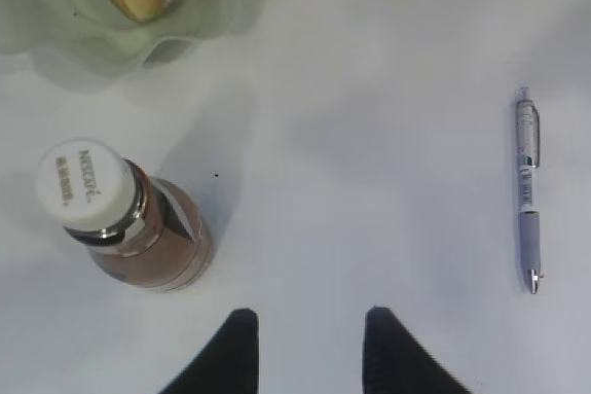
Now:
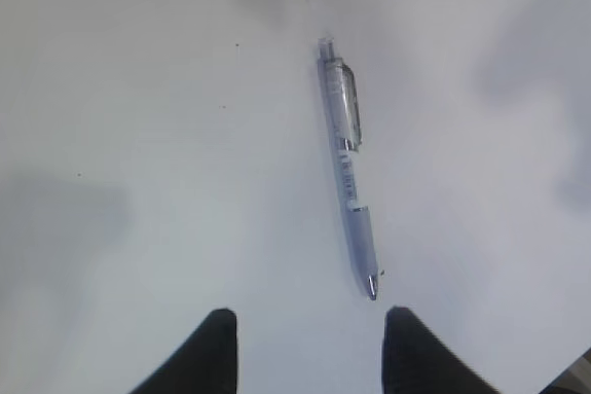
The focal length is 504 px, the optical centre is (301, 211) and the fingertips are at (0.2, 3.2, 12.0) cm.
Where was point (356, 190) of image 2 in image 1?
[531, 197]
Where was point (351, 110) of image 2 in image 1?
[534, 139]
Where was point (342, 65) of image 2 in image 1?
[532, 105]
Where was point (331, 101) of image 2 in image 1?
[519, 131]
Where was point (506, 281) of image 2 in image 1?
out of view
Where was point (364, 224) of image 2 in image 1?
[533, 225]
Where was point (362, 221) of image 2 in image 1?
[531, 222]
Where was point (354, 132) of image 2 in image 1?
[535, 155]
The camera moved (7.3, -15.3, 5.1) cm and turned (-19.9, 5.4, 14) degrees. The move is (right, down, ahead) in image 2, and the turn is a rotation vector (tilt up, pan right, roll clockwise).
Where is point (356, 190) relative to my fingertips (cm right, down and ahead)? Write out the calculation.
In image 1: (531, 197)
Lens distortion: small
Without the rotation = (531, 197) rotated by (19.9, -5.4, -14) degrees = (461, -36)
Disparity in y = -36 - 190 = -226 px
Pixels from centre = -36 - 211 = -247 px
Depth = (focal length * move down - pixels from centre * move ahead) / disparity = (504 * (-15.3) - (-247) * 5.1) / (-226) = (-7711.2 - (-1259.7)) / (-226) = -6451.5 / (-226) = 28.5 cm
Right of the camera = (x - centre x) * depth / focal length = (356 - 301) * 28.5 / 504 = 3.1 cm
Down from the camera = (y - centre y) * depth / focal length = (190 - 211) * 28.5 / 504 = -1.2 cm
Offset = (right, down, depth) - fingertips = (3.1, -1.2, 28.5) - (0.2, 3.2, 12.0) = (2.9, -4.4, 16.5) cm
Between the fingers? no
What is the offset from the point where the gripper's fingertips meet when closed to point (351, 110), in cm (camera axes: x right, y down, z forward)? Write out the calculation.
In image 1: (534, 139)
Lens distortion: small
Without the rotation = (534, 139) rotated by (19.9, -5.4, -14) degrees = (457, -106)
Disparity in y = -106 - 110 = -216 px
Pixels from centre = -106 - 211 = -317 px
Depth = (focal length * move down - pixels from centre * move ahead) / disparity = (504 * (-15.3) - (-317) * 5.1) / (-216) = (-7711.2 - (-1616.7)) / (-216) = -6094.5 / (-216) = 28.2 cm
Right of the camera = (x - centre x) * depth / focal length = (351 - 301) * 28.2 / 504 = 2.8 cm
Down from the camera = (y - centre y) * depth / focal length = (110 - 211) * 28.2 / 504 = -5.7 cm
Offset = (right, down, depth) - fingertips = (2.8, -5.7, 28.2) - (0.2, 3.2, 12.0) = (2.6, -8.9, 16.2) cm
Between the fingers? no
